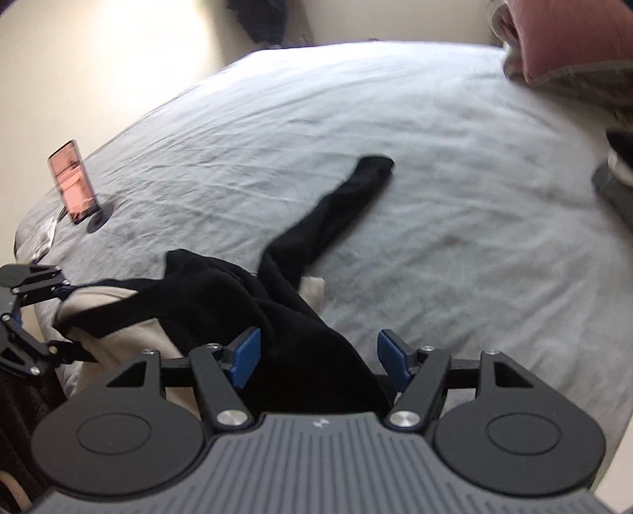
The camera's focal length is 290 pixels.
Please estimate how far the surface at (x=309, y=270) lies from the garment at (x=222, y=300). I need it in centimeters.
12.4cm.
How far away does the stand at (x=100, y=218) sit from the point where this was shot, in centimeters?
48.9cm.
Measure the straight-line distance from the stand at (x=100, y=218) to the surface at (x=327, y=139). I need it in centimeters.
48.7cm.
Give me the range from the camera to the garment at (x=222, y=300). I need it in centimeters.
15.5cm.
